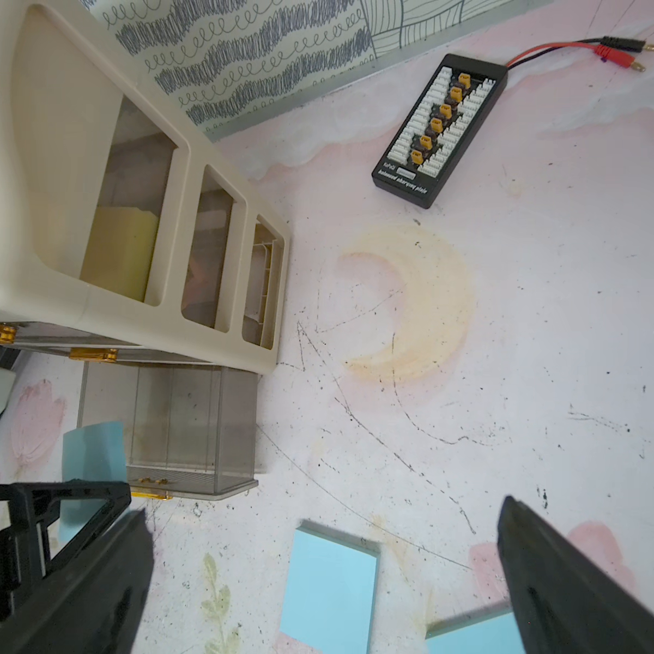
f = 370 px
<question>fingers to the black connector board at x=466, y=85 how far
[a] 22 cm [b] 12 cm [c] 6 cm [d] 40 cm</question>
<answer>d</answer>
